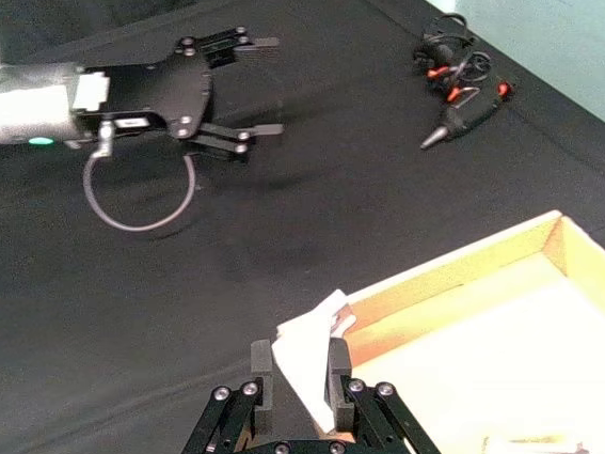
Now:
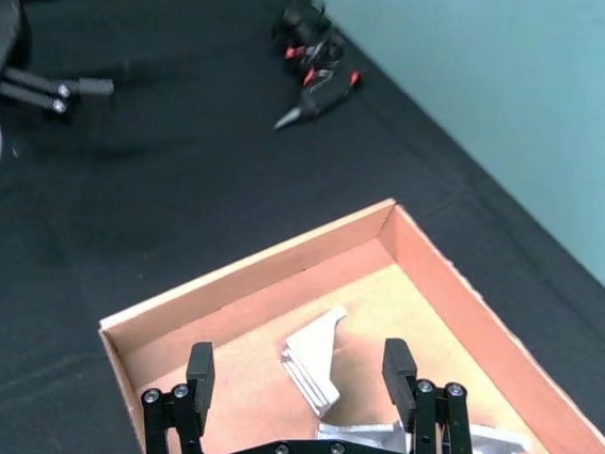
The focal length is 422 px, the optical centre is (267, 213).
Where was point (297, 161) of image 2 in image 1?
[446, 179]
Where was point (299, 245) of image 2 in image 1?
[456, 259]
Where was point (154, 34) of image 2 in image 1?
[300, 74]
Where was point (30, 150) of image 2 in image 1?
[208, 184]
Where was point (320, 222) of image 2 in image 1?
[476, 238]
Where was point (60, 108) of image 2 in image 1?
[241, 149]
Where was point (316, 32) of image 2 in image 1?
[458, 50]
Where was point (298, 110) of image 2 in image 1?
[444, 128]
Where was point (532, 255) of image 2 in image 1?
out of view
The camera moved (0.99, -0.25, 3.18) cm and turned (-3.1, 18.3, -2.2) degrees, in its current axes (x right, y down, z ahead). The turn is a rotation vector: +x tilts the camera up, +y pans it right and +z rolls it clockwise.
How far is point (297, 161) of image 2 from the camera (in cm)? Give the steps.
Same point in image 1: (446, 179)
Lens distortion: small
With the camera's turn undone = (446, 179) rotated by (3.1, -18.3, 2.2) degrees = (304, 163)
Disparity in x = 304 - 297 = 7 px, too small to triangulate
Estimated depth ≈ 35.5 cm
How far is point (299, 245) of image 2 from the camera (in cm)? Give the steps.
Same point in image 1: (456, 259)
Lens distortion: small
With the camera's turn undone = (456, 259) rotated by (3.1, -18.3, 2.2) degrees = (308, 237)
Disparity in x = 308 - 299 = 9 px, too small to triangulate
Estimated depth ≈ 26.1 cm
